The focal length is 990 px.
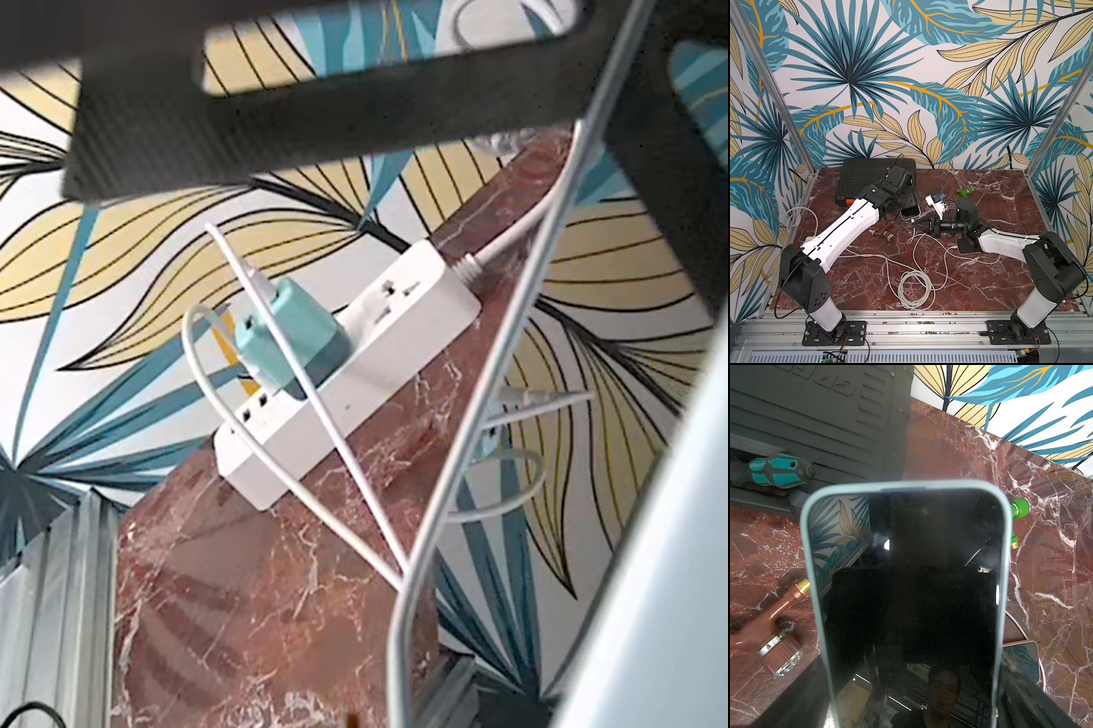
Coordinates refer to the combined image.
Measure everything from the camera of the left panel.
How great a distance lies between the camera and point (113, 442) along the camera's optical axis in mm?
701

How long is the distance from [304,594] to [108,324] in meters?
0.274

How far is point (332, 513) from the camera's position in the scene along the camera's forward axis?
1.611 ft

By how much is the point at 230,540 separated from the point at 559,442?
20.9 cm

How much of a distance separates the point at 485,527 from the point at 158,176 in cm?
30.7

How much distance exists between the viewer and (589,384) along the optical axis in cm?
42.7

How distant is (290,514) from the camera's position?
0.517m

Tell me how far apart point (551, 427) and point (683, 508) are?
381mm

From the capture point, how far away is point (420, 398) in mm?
505

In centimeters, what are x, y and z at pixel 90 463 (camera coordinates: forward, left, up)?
(70.6, 19.6, -6.7)

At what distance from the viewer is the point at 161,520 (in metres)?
0.611

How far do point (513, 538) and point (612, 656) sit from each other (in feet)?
1.147

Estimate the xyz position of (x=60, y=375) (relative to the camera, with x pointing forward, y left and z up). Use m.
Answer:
(0.673, 0.208, -0.008)

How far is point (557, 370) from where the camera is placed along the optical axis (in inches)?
17.49

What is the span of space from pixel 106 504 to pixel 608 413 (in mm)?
431

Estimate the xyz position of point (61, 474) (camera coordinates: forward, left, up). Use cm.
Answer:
(70.5, 21.7, -7.4)

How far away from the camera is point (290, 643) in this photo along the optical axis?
1.468 ft

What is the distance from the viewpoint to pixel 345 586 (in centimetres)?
45.0
